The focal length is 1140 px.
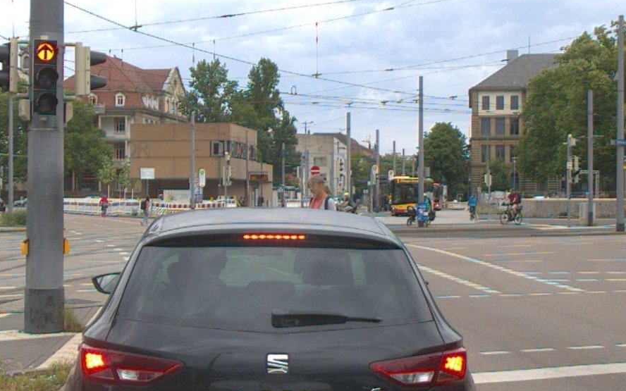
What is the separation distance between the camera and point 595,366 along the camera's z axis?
36.0ft

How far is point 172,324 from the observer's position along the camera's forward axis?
435cm

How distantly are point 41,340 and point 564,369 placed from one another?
216 inches

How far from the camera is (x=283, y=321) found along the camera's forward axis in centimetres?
424

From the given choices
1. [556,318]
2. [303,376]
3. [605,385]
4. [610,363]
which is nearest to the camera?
[303,376]

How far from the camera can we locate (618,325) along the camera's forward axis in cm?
1497

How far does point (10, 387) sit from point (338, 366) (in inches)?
201

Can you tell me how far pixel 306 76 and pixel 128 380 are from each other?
34.7 meters

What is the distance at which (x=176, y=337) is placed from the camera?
4184 millimetres

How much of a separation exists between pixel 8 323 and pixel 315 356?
10.6 m

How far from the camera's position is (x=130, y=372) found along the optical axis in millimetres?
4204

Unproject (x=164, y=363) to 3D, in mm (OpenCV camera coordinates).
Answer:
(-549, 592, 4197)

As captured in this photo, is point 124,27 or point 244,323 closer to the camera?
point 244,323

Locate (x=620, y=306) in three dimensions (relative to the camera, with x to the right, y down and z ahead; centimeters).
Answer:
(483, 166, 1810)

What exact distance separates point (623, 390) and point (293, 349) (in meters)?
6.09

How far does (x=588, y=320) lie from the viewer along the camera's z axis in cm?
1581

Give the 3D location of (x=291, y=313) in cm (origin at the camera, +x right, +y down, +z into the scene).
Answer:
(-8, 42, 427)

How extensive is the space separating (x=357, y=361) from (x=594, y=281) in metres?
19.7

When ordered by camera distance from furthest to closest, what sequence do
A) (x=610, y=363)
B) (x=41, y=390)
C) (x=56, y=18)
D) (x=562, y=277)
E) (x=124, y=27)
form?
(x=124, y=27) > (x=562, y=277) > (x=56, y=18) > (x=610, y=363) > (x=41, y=390)

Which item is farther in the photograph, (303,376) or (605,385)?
(605,385)

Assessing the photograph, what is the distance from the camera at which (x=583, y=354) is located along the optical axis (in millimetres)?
12079

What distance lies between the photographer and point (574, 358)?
11.6 metres
